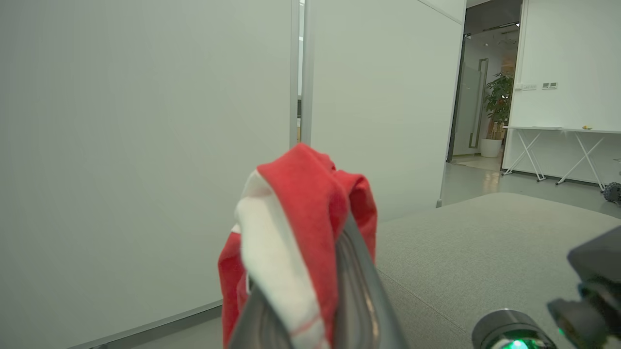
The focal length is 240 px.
Operator: From the camera's point of view, which is nearer: pixel (512,230) or pixel (548,127)?
Robot: Pixel (512,230).
Operator: So how far away from us is pixel (532,286) in this picture (inches)?
Robot: 17.3 in.
Operator: Is pixel (356,269) less than 5 in away from where the picture was taken? Answer yes or no.
Robot: Yes.
